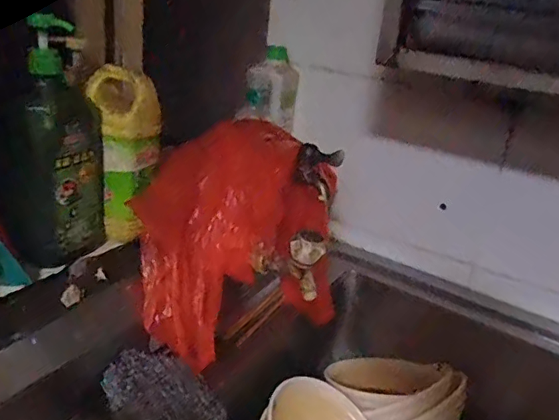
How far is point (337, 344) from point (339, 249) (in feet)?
0.711

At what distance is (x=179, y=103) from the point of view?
0.983 m

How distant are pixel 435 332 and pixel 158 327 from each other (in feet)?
1.875

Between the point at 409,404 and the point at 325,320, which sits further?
the point at 325,320

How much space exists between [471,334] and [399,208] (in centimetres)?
26.9

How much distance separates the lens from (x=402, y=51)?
68.4 cm

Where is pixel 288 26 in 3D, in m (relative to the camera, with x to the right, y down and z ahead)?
(0.019, -0.381, 1.064)

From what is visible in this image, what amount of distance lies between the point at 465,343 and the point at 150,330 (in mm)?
606

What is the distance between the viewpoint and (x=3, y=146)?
1.838 feet

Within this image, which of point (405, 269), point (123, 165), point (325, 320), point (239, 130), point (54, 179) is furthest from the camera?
point (405, 269)

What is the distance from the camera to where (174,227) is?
0.648 m

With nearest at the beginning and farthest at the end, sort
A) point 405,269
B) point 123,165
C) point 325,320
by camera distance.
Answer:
point 123,165 < point 325,320 < point 405,269

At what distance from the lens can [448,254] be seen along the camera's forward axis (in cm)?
99.7

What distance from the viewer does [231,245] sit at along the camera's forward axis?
26.02 inches

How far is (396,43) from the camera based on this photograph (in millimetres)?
680

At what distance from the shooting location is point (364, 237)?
1113mm

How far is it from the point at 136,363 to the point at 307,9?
2.368ft

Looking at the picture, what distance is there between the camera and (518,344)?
34.63 inches

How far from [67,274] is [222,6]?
53.2 cm

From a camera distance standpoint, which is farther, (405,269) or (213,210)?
(405,269)

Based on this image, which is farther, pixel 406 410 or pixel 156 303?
pixel 406 410

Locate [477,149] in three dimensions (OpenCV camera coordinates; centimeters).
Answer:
(33.9, -10.3, 87.5)

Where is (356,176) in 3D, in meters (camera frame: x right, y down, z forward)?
(0.160, -0.070, 1.062)
